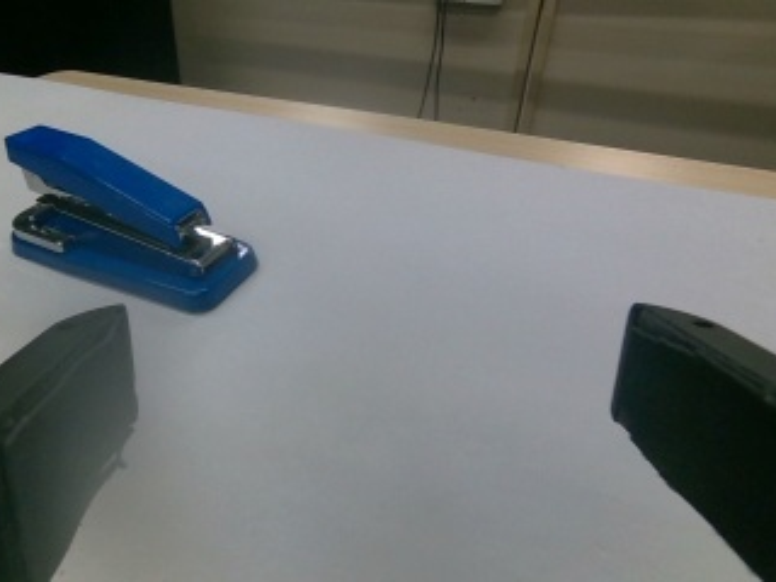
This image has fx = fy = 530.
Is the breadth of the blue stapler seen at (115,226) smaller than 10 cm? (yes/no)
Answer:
Yes
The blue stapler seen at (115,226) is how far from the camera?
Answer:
The blue stapler seen at (115,226) sits about 25.5 cm away.
